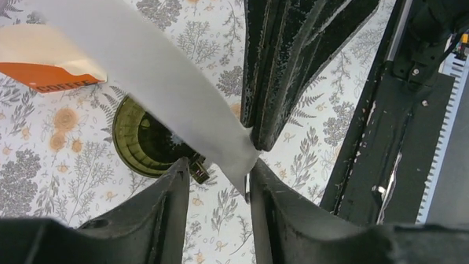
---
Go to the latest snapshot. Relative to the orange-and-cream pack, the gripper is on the right.
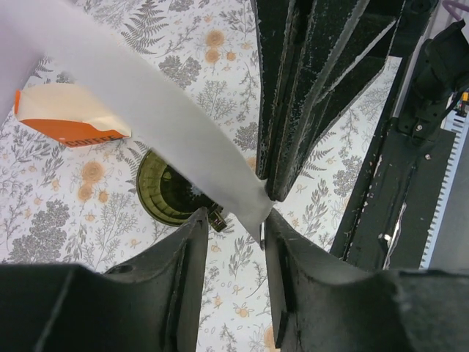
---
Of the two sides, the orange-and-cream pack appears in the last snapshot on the left.
